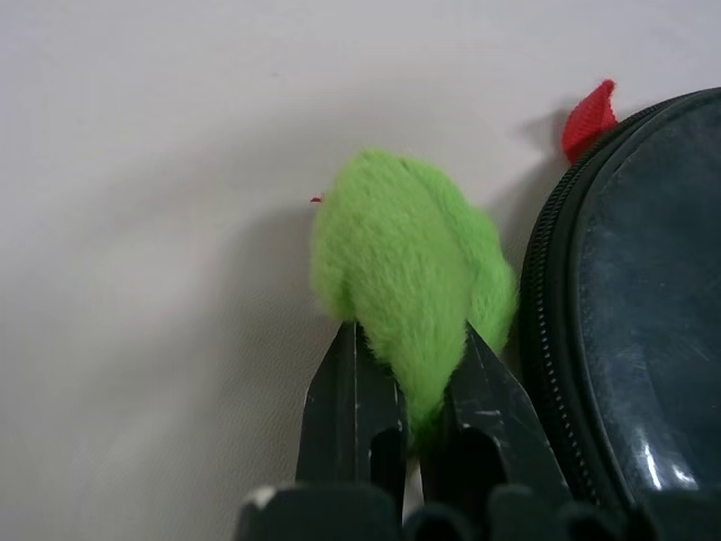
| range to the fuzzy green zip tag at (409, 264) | 3 inches |
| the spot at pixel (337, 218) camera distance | 3 inches |
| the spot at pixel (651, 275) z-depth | 4 inches |
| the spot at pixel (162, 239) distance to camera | 5 inches |
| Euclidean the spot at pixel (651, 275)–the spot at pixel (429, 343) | 3 inches |
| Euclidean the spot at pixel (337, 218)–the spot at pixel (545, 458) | 2 inches |
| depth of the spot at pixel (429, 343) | 3 inches |
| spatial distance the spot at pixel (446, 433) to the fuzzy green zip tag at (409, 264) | 1 inch |
